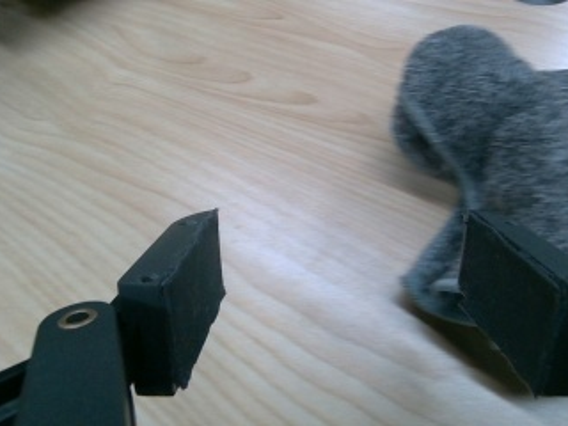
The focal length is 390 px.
**Question:** What's the camera's distance to pixel <6, 61> (cm)?
**Answer:** Approximately 31.3 cm.

**Question:** At what distance from the camera does pixel <295, 300> appear (cm)?
**Answer:** Roughly 17.2 cm from the viewpoint.

**Question:** Pixel <203, 165> is less than 10 cm from camera, true?
**Answer:** no

